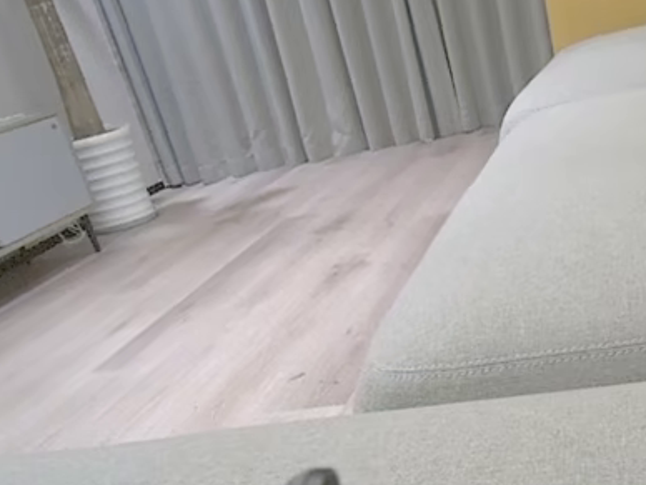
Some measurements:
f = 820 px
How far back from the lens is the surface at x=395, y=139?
Roughly 4.01 metres
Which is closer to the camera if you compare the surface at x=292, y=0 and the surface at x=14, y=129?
The surface at x=14, y=129
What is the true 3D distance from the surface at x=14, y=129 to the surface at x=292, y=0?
Roughly 1.43 metres
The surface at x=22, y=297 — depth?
Roughly 2.95 metres
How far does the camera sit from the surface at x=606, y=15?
Roughly 2.86 metres
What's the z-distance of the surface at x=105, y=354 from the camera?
Roughly 2.12 metres
